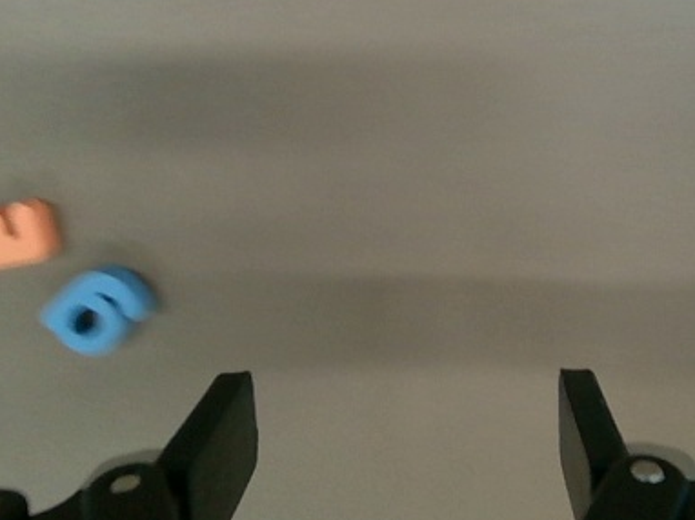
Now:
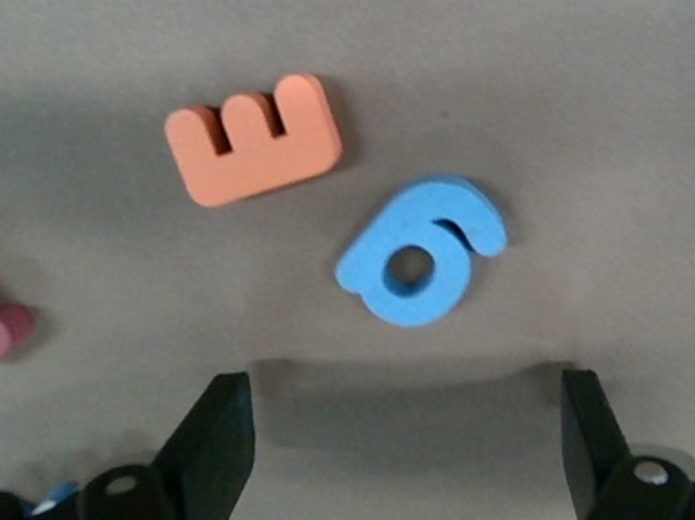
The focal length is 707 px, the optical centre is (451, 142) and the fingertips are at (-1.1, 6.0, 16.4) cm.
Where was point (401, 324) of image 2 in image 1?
[80, 351]
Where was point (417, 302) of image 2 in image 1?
[89, 340]
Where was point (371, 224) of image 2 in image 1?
[59, 292]
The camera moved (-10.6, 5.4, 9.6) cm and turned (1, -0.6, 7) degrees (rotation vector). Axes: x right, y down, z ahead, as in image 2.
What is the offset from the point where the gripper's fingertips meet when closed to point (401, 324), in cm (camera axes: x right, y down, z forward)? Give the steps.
In image 1: (80, 351)
Lens distortion: small
Without the rotation = (80, 351) rotated by (-1, 0.6, -7) degrees = (116, 407)
Disparity in x = 116 - 401 = -285 px
Pixels from centre = 116 - 451 = -335 px
Depth = (focal length * move right - pixels from centre * move ahead) / disparity = (707 * (-10.6) - (-335) * 9.6) / (-285) = (-7494.2 - (-3216)) / (-285) = -4278.2 / (-285) = 15.0 cm
Right of the camera = (x - centre x) * depth / focal length = (401 - 451) * 15.0 / 707 = -1.1 cm
Down from the camera = (y - centre y) * depth / focal length = (324 - 142) * 15.0 / 707 = 3.9 cm
From the fingertips = (right, down, depth) - fingertips = (-1.1, 3.9, 15.0) - (-1.1, 6.0, 16.4) = (0.0, -2.1, -1.4) cm
If I closed now, would that point be between the fingertips? no
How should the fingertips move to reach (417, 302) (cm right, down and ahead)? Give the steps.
In image 1: (89, 340)
Lens distortion: small
Without the rotation = (89, 340) rotated by (-1, 0.6, -7) degrees = (124, 395)
Disparity in x = 124 - 417 = -293 px
Pixels from centre = 124 - 451 = -327 px
Depth = (focal length * move right - pixels from centre * move ahead) / disparity = (707 * (-10.6) - (-327) * 9.6) / (-293) = (-7494.2 - (-3139.2)) / (-293) = -4355 / (-293) = 14.9 cm
Right of the camera = (x - centre x) * depth / focal length = (417 - 451) * 14.9 / 707 = -0.7 cm
Down from the camera = (y - centre y) * depth / focal length = (302 - 142) * 14.9 / 707 = 3.4 cm
From the fingertips = (right, down, depth) - fingertips = (-0.7, 3.4, 14.9) - (-1.1, 6.0, 16.4) = (0.4, -2.6, -1.5) cm
If I closed now, would that point be between the fingertips? no
